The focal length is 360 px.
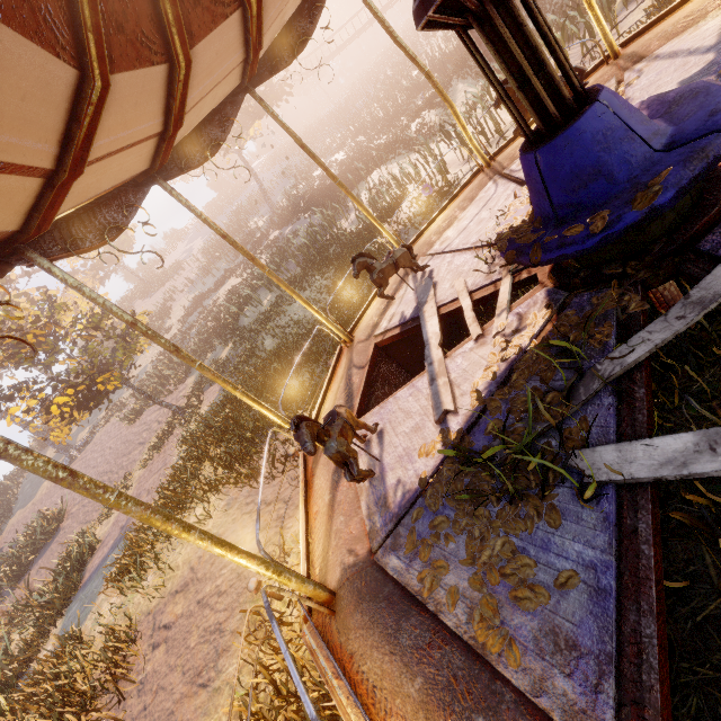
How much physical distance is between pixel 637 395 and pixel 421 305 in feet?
9.70

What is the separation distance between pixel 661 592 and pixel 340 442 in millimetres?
2017

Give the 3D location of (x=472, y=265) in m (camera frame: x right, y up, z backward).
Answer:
(1.39, 1.18, -4.47)

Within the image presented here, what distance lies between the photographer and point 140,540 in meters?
7.31

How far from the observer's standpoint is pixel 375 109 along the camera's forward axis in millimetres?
29594

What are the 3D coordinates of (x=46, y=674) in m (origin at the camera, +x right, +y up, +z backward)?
(-5.65, -5.65, -6.50)

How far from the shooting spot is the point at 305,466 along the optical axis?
4250 mm

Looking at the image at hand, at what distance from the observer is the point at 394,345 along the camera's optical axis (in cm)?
572

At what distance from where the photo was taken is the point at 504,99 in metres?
2.52

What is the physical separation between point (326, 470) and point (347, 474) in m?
1.05

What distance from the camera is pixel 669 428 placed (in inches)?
94.9

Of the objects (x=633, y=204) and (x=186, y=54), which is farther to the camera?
(x=186, y=54)

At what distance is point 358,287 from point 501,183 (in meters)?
6.29

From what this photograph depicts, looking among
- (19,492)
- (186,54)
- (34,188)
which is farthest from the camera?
(19,492)

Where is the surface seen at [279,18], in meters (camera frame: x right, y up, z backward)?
(-0.97, 4.13, -4.36)

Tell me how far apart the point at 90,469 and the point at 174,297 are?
21.3 meters

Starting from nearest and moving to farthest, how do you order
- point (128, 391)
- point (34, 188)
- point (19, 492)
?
point (34, 188) < point (128, 391) < point (19, 492)

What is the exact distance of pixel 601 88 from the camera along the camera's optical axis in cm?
234

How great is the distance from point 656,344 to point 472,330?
1.58 metres

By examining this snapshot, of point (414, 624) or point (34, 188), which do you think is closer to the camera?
point (414, 624)

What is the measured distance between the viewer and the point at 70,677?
18.9ft

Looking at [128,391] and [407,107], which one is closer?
[407,107]

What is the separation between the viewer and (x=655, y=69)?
13.3 feet
